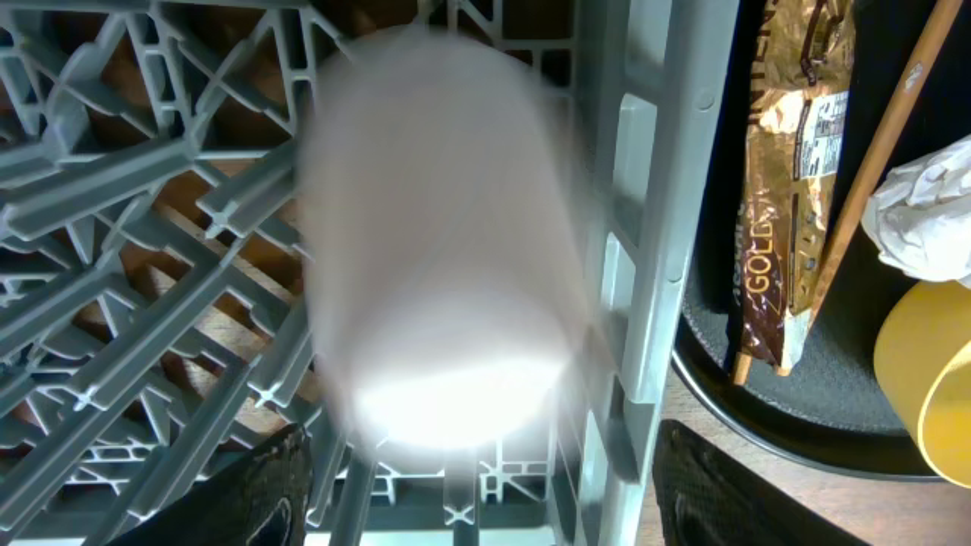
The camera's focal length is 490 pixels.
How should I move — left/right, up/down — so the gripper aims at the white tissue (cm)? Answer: right 16.2 cm and up 1.5 cm
